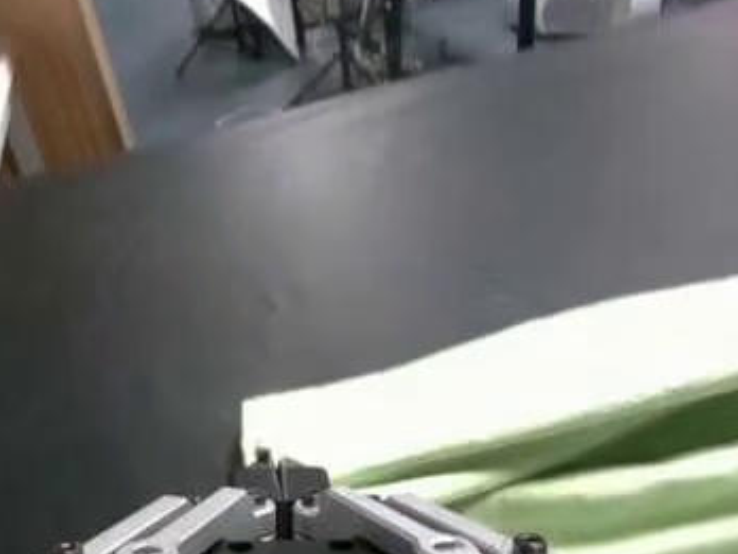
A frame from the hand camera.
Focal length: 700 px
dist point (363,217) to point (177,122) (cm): 251
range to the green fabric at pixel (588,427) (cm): 28
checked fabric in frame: no
